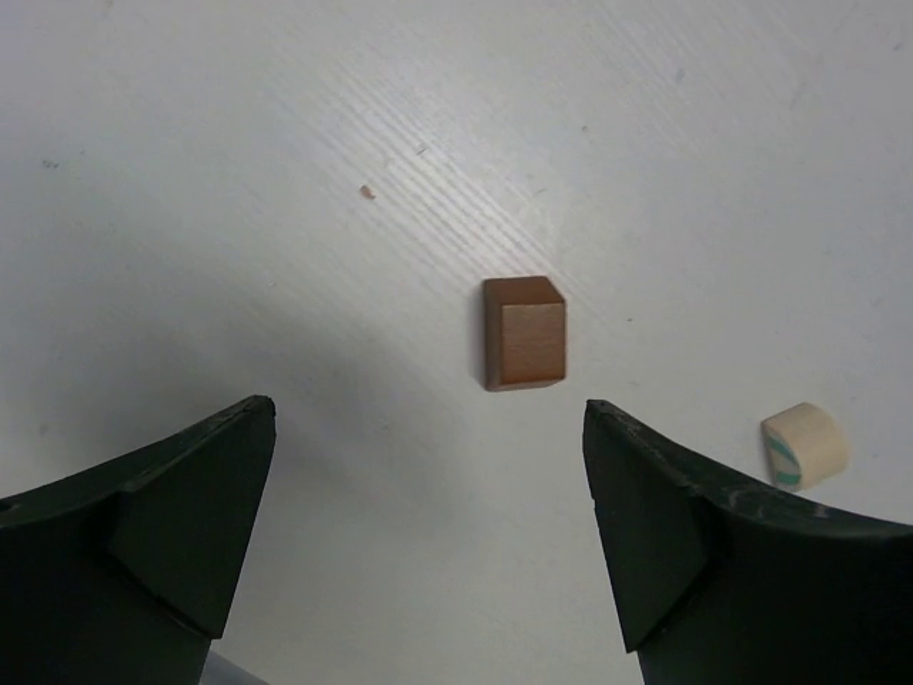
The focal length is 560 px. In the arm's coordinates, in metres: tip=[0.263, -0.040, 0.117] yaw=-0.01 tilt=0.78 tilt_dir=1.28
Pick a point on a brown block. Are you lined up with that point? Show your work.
Brown block: at (522, 331)
Where the gripper would land if lowered vertically: (375, 353)
Offset right in the picture: about 0.059 m
Offset up in the picture: about 0.011 m
Picture right, in the arm's axes = (cos(yaw), sin(yaw)) = (cos(-0.01), sin(-0.01)) = (1.000, -0.010)
Picture up, in the arm's axes = (-sin(yaw), cos(yaw)) = (0.010, 1.000)
Move = offset right * picture right + offset up * picture up = 0.059 * (1.000, -0.010) + 0.011 * (0.010, 1.000) = (0.059, 0.010) m
New position = tip + move = (0.263, -0.040) + (0.059, 0.010) = (0.322, -0.030) m
Length of the move = sqrt(0.059^2 + 0.010^2) = 0.060 m
Lined up (within 0.02 m)? 0.060 >= 0.02, so no
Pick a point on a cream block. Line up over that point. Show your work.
Cream block: at (805, 444)
Where the gripper would land if lowered vertically: (375, 353)
Offset right in the picture: about 0.216 m
Offset up in the picture: about -0.053 m
Picture right, in the arm's axes = (cos(yaw), sin(yaw)) = (cos(-0.01), sin(-0.01)) = (1.000, -0.010)
Picture up, in the arm's axes = (-sin(yaw), cos(yaw)) = (0.010, 1.000)
Move = offset right * picture right + offset up * picture up = 0.216 * (1.000, -0.010) + (-0.053) * (0.010, 1.000) = (0.215, -0.055) m
New position = tip + move = (0.263, -0.040) + (0.215, -0.055) = (0.478, -0.095) m
Length of the move = sqrt(0.215^2 + (-0.055)^2) = 0.222 m
Lined up to begin with (within 0.02 m)? 0.222 >= 0.02, so no
